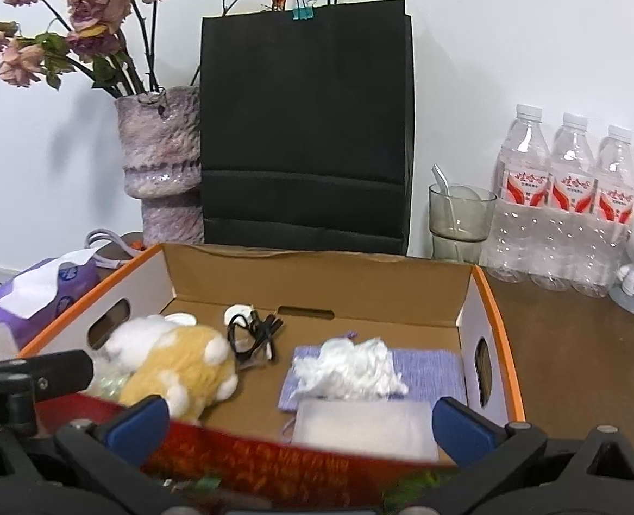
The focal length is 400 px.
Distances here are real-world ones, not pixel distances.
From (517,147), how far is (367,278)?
0.251 metres

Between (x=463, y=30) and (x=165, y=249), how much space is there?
1.472 ft

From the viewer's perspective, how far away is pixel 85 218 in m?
0.748

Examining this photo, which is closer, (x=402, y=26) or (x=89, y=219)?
(x=402, y=26)

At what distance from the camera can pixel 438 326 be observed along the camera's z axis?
1.263 ft

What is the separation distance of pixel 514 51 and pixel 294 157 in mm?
315

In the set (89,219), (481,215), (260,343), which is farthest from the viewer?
(89,219)

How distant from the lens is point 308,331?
38.4 cm

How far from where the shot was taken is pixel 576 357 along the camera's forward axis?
0.336 meters

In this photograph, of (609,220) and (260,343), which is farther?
(609,220)

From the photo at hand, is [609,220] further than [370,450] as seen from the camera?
Yes

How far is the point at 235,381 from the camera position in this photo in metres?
0.287

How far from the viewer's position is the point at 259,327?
1.168ft

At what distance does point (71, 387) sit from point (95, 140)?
0.670 meters

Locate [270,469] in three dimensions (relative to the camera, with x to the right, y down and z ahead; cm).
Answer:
(-2.4, 10.9, 18.7)

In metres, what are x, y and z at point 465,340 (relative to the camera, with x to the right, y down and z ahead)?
(0.134, 0.072, 0.340)

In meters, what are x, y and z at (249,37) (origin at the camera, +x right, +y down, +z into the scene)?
(-0.076, -0.263, 0.422)

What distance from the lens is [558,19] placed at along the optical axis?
1.244 ft

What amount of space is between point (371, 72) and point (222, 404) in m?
0.346

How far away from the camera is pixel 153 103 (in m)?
0.464

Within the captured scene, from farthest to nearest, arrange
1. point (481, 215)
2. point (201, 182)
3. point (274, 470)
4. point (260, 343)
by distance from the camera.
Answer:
point (201, 182) → point (481, 215) → point (260, 343) → point (274, 470)

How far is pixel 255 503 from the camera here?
0.671 ft

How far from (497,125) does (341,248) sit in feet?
0.859
